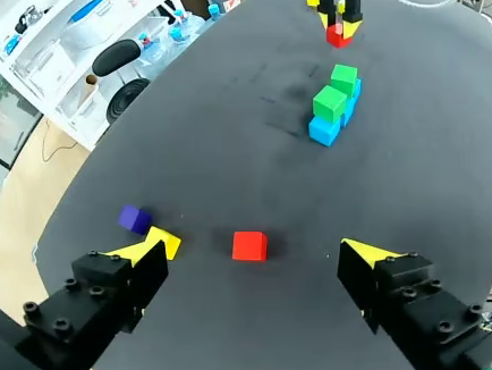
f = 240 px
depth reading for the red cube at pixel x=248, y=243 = 9 inches
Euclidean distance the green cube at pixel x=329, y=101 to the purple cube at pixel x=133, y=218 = 11 inches
